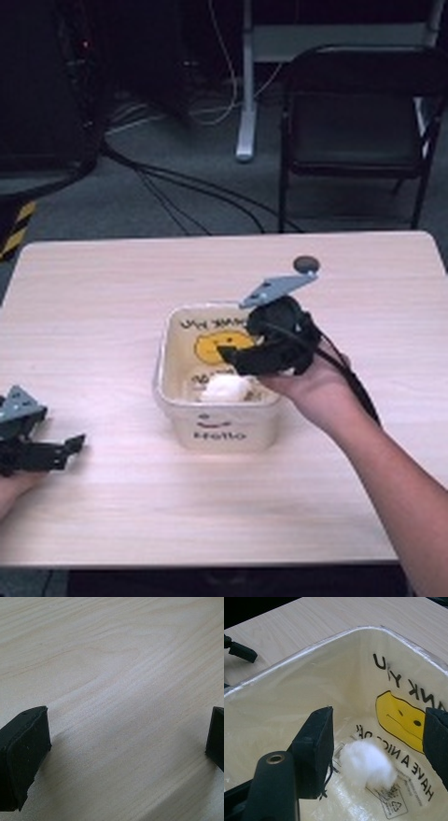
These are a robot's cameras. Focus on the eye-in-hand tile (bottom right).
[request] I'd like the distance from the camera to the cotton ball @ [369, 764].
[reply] around 237 mm
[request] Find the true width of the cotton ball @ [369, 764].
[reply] around 52 mm
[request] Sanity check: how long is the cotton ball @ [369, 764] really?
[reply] around 75 mm
